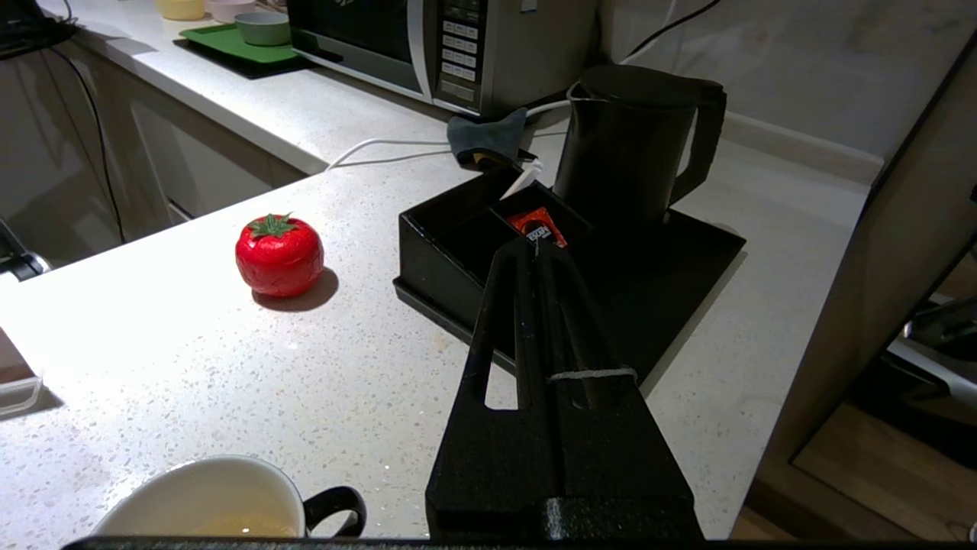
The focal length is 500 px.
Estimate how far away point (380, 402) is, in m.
0.393
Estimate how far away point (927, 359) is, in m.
1.404
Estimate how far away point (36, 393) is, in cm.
36.4
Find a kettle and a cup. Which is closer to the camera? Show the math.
Kettle: at (636, 104), depth: about 44.7 cm
Cup: at (225, 495), depth: about 24.2 cm
Compare the depths: 24.2 < 44.7
Closer to the camera: cup
